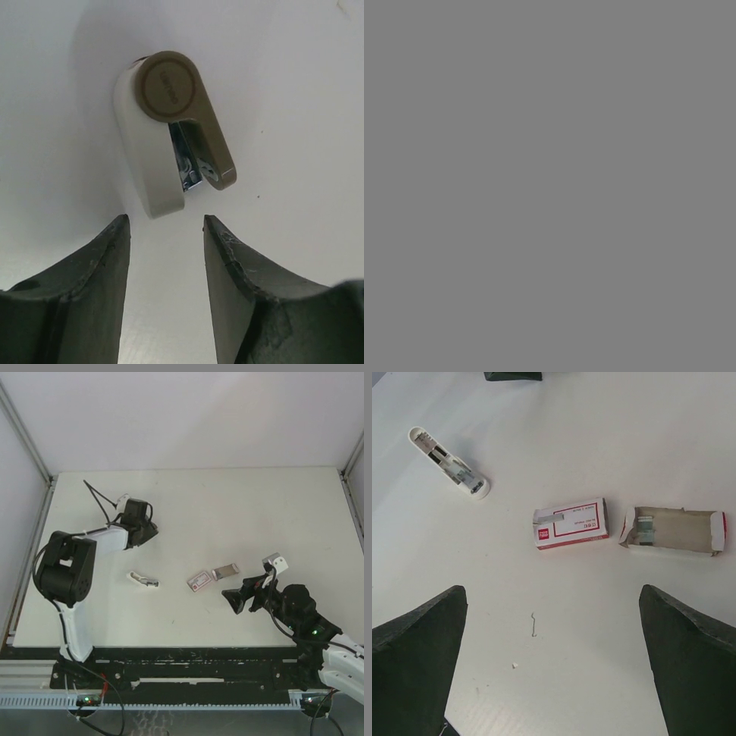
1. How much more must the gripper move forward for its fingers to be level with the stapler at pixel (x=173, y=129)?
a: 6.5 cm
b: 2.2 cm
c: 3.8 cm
b
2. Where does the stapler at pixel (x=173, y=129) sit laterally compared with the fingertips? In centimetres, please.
Right by 0.3 cm.
